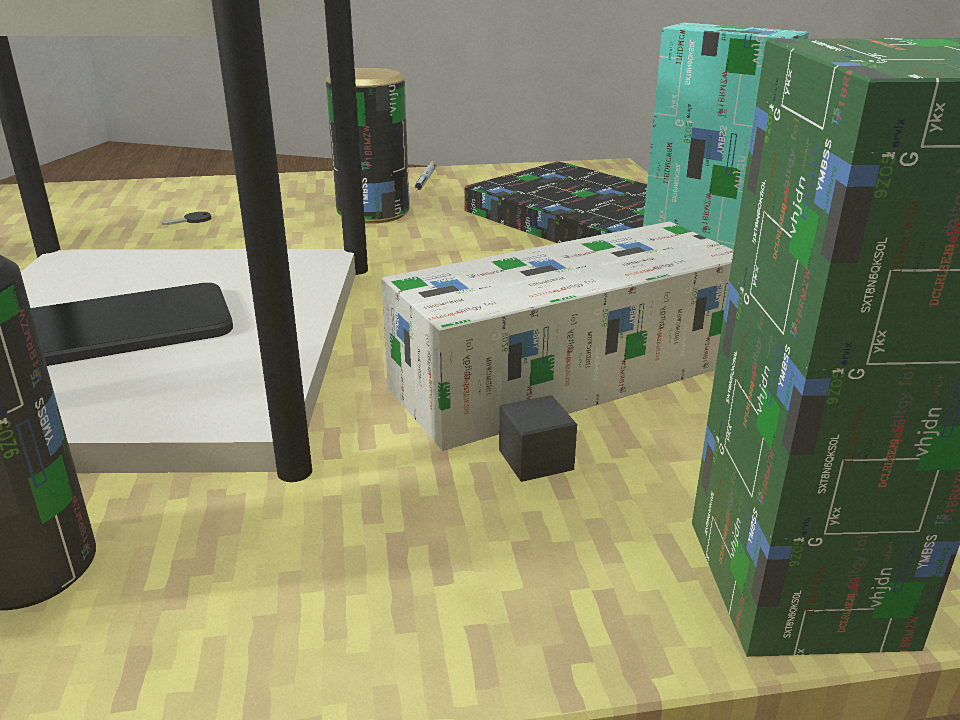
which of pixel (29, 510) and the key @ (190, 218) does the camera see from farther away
the key @ (190, 218)
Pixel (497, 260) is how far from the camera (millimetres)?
470 millimeters
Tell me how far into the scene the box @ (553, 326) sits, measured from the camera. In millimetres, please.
426 millimeters
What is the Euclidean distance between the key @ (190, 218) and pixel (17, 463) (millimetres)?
473 millimeters
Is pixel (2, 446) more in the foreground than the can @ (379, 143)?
yes
